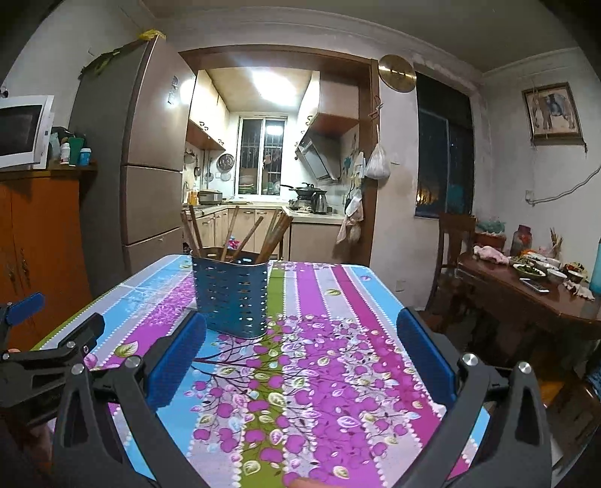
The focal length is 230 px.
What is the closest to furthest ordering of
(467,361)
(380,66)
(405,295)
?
(467,361)
(380,66)
(405,295)

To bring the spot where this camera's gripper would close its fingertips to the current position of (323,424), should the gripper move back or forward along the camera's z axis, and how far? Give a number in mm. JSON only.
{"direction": "forward", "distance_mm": 88}

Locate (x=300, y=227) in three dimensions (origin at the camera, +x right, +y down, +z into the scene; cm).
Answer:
(-1.5, -16.9, 183.4)

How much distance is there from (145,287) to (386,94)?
73.83 inches

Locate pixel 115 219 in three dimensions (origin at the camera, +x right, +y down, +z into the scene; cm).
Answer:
(-83.0, -12.9, 76.7)

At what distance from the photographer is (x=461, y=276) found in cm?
91.4

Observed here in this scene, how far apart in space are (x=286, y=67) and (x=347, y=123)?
2.439 ft

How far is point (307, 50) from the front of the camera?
123.5cm

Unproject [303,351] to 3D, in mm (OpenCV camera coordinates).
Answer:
(2, 173, 360)

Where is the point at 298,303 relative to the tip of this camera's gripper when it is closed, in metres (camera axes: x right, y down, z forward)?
(-0.009, 0.092, 0.405)

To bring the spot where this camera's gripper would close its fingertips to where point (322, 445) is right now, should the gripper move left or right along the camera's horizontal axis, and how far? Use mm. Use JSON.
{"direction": "right", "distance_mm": 21}

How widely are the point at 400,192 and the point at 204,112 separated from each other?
2.13 meters

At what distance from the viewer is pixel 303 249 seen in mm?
1886

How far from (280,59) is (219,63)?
1.672 feet

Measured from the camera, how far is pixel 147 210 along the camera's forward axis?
3.031ft

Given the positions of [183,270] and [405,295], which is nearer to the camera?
[183,270]

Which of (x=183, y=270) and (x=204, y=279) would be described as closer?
(x=204, y=279)

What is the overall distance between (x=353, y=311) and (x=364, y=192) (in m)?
1.29

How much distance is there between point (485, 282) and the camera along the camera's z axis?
0.75 m

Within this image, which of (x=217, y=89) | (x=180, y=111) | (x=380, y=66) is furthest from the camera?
(x=217, y=89)

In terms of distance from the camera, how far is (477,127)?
1581 millimetres

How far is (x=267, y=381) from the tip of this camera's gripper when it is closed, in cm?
22.5

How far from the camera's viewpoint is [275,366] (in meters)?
0.32

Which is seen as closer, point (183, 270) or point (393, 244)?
point (183, 270)

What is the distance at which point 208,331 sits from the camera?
1.268 feet

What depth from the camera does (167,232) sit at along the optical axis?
45.15 inches

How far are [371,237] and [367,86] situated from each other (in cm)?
119.9
